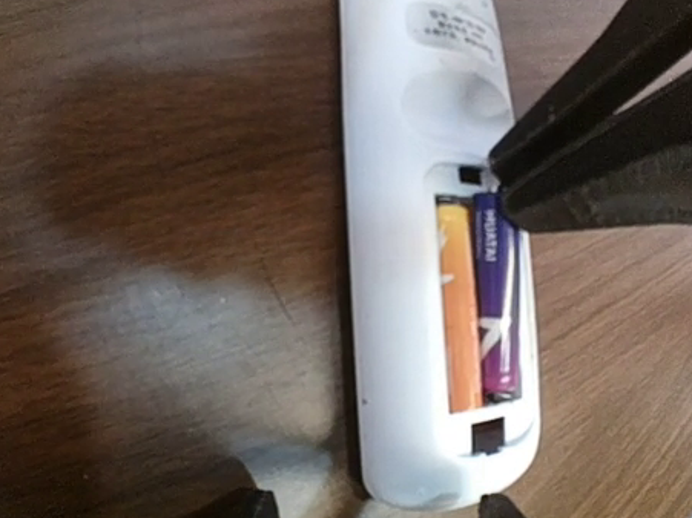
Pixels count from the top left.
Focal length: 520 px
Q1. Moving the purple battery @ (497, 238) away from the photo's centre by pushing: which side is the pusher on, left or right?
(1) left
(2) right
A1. 1

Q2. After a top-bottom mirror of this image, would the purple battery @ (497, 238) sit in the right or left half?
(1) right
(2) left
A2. 1

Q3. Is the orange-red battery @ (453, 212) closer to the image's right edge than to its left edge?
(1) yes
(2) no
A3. 1

